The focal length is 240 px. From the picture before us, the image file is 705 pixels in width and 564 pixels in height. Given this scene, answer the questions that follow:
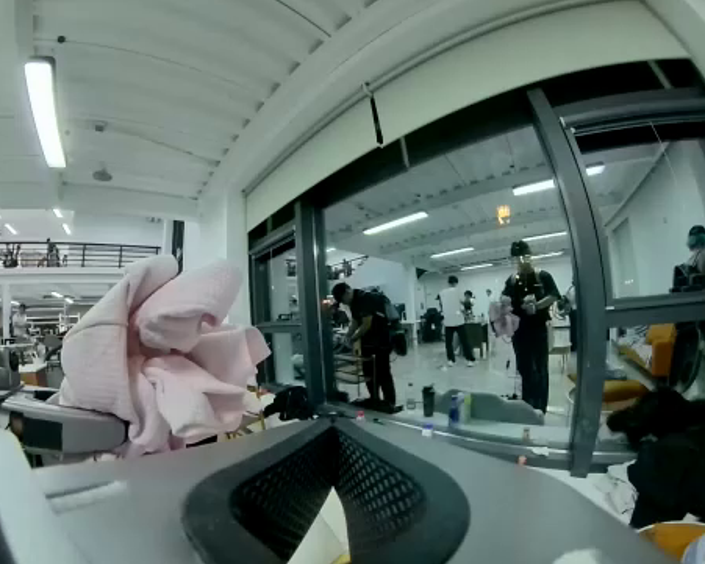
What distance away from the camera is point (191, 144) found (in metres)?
1.968

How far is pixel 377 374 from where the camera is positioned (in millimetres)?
2268

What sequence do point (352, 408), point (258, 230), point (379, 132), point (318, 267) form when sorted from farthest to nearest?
point (258, 230) > point (318, 267) > point (352, 408) > point (379, 132)

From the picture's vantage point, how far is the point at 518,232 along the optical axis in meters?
4.489

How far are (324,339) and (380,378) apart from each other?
87.3 cm

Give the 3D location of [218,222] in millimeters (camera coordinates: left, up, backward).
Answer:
(1521, 713, -2476)

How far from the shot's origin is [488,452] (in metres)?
0.855

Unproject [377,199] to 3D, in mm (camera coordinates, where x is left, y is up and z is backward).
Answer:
(-396, 1310, -3693)

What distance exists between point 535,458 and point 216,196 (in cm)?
353.4

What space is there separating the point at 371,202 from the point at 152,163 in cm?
303.7

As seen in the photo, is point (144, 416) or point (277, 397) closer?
point (144, 416)

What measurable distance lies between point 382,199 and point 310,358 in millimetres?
2876

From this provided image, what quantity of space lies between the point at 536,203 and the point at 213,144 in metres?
4.992

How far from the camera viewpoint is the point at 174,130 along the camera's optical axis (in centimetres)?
171.7

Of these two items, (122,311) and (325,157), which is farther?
(325,157)

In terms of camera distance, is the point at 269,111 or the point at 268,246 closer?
the point at 269,111

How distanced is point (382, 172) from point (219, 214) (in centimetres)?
188.8

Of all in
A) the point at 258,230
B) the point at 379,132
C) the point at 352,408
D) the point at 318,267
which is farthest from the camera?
the point at 258,230

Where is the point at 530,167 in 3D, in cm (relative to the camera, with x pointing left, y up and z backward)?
(-236.5, 157.9, -267.3)

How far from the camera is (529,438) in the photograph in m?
0.889

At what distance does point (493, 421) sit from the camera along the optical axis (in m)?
1.231

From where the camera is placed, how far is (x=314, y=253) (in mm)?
1860

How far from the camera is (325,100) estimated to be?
1459 millimetres
